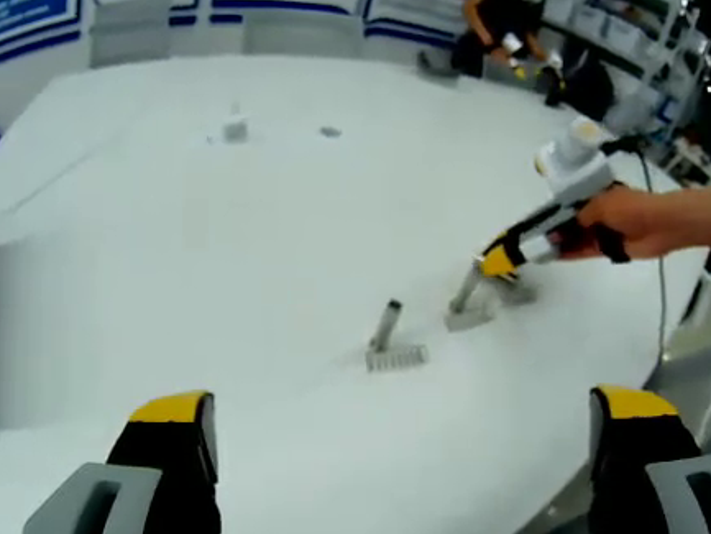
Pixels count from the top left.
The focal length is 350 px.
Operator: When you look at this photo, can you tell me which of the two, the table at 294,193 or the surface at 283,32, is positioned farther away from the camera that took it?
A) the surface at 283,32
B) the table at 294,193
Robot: A)
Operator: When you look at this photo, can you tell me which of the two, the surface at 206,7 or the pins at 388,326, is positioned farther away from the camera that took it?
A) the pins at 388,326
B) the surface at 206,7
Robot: B)
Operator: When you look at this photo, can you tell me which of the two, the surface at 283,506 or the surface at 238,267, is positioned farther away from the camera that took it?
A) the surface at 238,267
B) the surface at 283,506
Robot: A)
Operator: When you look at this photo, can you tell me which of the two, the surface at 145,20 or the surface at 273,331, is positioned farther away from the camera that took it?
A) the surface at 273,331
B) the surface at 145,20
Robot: B)
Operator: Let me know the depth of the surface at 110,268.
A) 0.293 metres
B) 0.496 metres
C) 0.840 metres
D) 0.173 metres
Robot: A)
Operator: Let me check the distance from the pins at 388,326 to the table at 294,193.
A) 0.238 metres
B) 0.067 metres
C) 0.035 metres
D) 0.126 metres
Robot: A)
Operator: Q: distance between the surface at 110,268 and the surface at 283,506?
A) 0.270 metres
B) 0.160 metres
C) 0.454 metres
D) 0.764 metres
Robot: A)
